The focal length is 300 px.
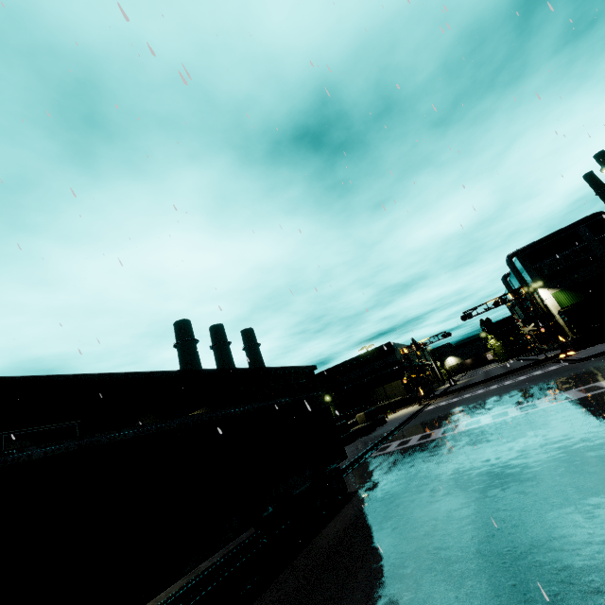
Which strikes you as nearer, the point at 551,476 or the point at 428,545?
the point at 428,545

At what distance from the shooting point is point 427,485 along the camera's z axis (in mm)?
9688

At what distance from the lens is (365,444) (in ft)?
72.1

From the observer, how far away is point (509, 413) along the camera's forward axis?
635 inches

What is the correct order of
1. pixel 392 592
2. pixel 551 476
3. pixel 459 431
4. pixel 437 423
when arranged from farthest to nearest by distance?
pixel 437 423 → pixel 459 431 → pixel 551 476 → pixel 392 592

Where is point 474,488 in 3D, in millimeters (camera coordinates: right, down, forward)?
(4635, 5018, 8172)

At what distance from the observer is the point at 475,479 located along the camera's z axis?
874 cm

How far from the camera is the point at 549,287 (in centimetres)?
4400

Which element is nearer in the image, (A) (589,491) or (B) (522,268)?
(A) (589,491)

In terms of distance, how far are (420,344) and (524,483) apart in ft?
148

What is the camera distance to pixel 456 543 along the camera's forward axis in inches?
232

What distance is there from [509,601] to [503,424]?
39.6 feet

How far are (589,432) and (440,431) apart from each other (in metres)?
9.66

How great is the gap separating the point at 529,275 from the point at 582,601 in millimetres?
52219

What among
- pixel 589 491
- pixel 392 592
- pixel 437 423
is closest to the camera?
pixel 392 592

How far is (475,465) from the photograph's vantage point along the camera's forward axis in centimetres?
994

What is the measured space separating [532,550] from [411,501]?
4.36 metres

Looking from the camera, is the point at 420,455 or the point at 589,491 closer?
the point at 589,491

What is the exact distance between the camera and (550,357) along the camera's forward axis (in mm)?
37625

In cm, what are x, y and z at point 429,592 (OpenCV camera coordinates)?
(202, 461, 481)

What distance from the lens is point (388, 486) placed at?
11.1 m

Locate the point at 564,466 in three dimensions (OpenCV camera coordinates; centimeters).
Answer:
(650, 406, 750)

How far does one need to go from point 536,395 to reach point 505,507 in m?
15.5
